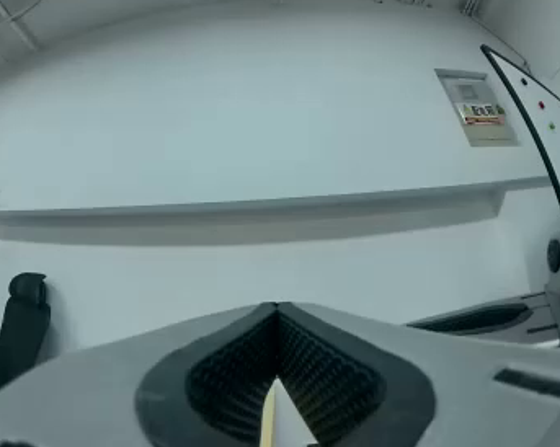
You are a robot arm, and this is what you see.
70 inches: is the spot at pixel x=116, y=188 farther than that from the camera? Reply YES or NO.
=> NO
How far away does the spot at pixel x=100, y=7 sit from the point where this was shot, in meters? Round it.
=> 1.20 meters
